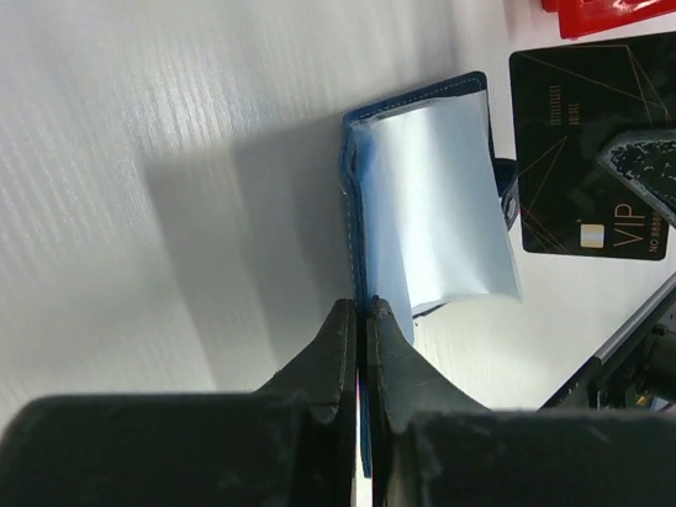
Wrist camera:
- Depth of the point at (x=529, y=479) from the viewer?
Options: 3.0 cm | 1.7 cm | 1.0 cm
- 3.0 cm
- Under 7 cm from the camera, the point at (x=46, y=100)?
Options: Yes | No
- No
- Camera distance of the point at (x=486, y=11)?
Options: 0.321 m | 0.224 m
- 0.224 m
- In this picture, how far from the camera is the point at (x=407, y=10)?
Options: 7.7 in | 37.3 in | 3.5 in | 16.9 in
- 7.7 in
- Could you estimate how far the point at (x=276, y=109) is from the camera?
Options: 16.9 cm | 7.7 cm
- 16.9 cm
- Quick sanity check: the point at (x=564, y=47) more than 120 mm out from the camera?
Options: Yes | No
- Yes
